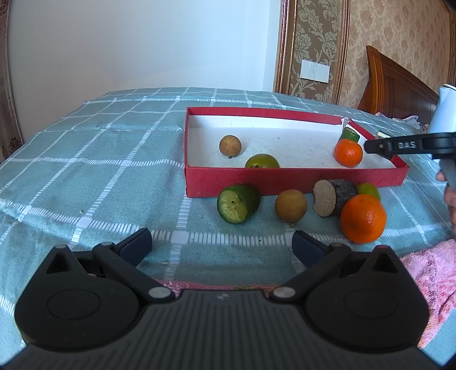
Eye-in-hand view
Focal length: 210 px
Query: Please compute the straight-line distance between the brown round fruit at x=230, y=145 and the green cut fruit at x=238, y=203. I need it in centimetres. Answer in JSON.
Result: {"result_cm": 10.4}
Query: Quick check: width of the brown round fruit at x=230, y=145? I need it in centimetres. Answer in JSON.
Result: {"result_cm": 2.8}
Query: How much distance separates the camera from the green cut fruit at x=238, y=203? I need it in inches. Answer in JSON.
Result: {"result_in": 6.4}
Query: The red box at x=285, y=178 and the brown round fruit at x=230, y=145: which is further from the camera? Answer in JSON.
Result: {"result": "brown round fruit"}
